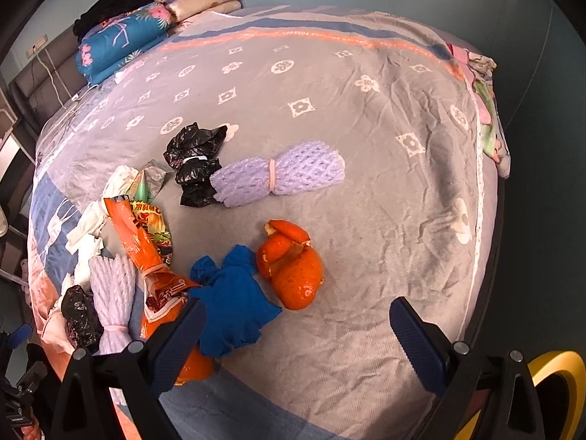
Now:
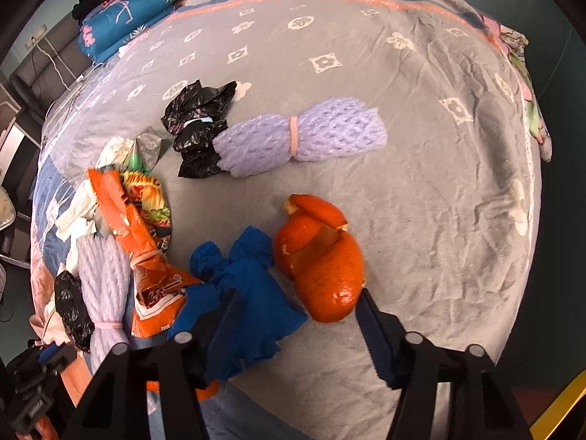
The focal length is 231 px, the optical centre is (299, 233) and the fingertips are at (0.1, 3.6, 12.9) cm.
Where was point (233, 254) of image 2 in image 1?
[225, 265]
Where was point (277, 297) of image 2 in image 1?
[258, 295]
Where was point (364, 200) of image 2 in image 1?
[326, 224]
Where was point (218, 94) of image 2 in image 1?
[212, 136]
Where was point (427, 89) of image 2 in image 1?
[386, 127]
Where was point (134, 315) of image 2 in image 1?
[142, 319]
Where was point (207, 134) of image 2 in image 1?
[204, 170]
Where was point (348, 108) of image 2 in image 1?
[315, 151]
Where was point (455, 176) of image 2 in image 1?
[403, 200]
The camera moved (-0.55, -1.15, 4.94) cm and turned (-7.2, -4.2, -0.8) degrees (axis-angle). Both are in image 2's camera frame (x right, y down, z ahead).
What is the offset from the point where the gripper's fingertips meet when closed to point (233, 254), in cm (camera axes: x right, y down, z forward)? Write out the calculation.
Same point in image 1: (225, 265)
Lens distortion: small
Without the rotation = (225, 265) rotated by (7.2, 4.2, 0.8) degrees = (244, 235)
Parallax in y = 235 - 254 = -19 px
Pixels from centre = 235 - 233 = 2 px
Depth = (focal length × move down - pixels from centre × move ahead) / parallax = (231 × (-1.15) - 2 × 4.94) / (-19) = (-265.65 - 9.88) / (-19) = -275.53 / (-19) = 14.5 cm
Right of the camera = (x - centre x) × depth / focal length = (233 - 299) × 14.5 / 231 = -4.1 cm
Down from the camera = (y - centre y) × depth / focal length = (254 - 233) × 14.5 / 231 = 1.3 cm
Offset = (right, down, depth) - fingertips = (-4.1, 1.3, 14.5) - (0.1, 3.6, 12.9) = (-4.2, -2.3, 1.6) cm
Between the fingers? no
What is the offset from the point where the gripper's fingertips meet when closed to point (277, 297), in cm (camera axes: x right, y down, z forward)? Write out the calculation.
Same point in image 1: (258, 295)
Lens distortion: small
Without the rotation = (258, 295) rotated by (7.2, 4.2, 0.8) degrees = (275, 264)
Parallax in y = 264 - 297 = -33 px
Pixels from centre = 264 - 233 = 31 px
Depth = (focal length × move down - pixels from centre × move ahead) / parallax = (231 × (-1.15) - 31 × 4.94) / (-33) = (-265.65 - 153.14) / (-33) = -418.79 / (-33) = 12.7 cm
Right of the camera = (x - centre x) × depth / focal length = (277 - 299) × 12.7 / 231 = -1.2 cm
Down from the camera = (y - centre y) × depth / focal length = (297 - 233) × 12.7 / 231 = 3.5 cm
Offset = (right, down, depth) - fingertips = (-1.2, 3.5, 12.7) - (0.1, 3.6, 12.9) = (-1.3, -0.1, -0.2) cm
Between the fingers? yes
